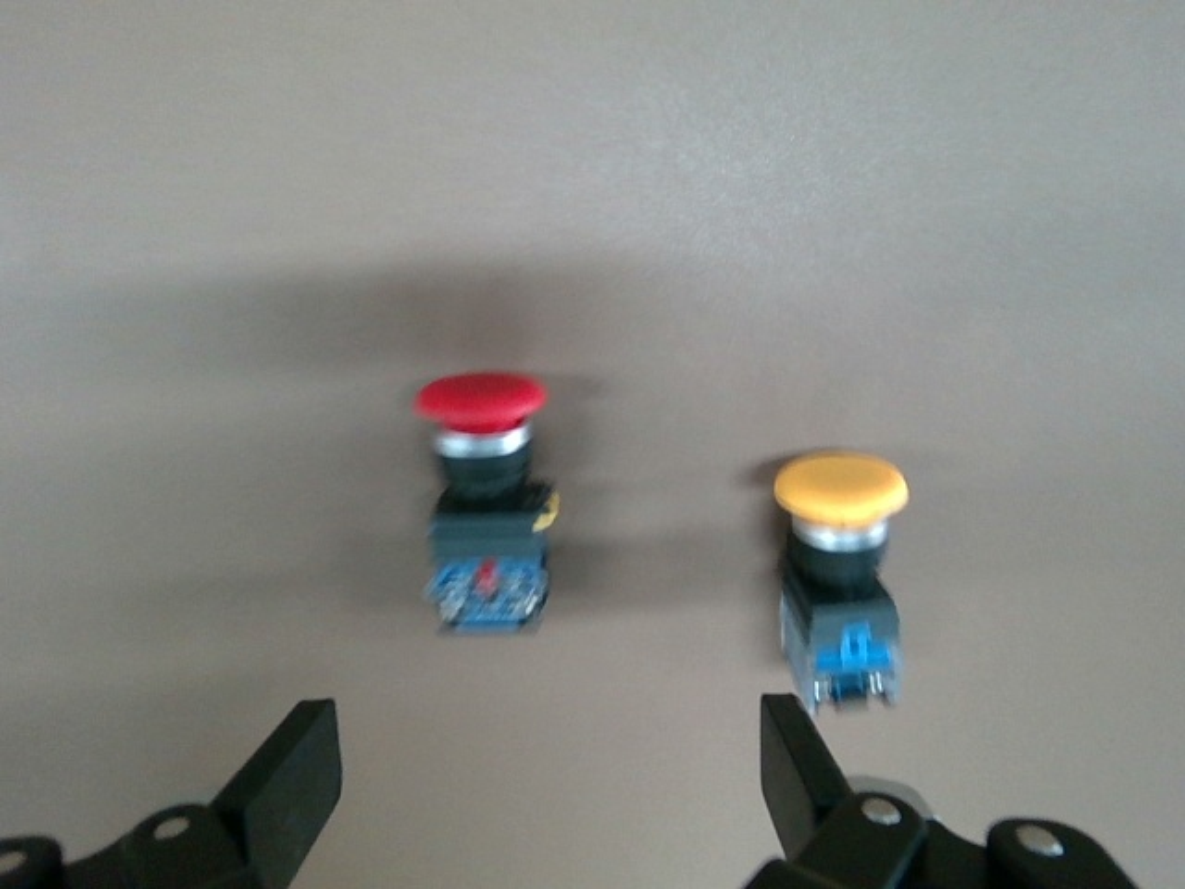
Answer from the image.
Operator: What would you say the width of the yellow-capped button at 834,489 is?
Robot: approximately 1.5 inches
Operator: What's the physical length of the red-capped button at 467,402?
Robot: approximately 1.5 inches
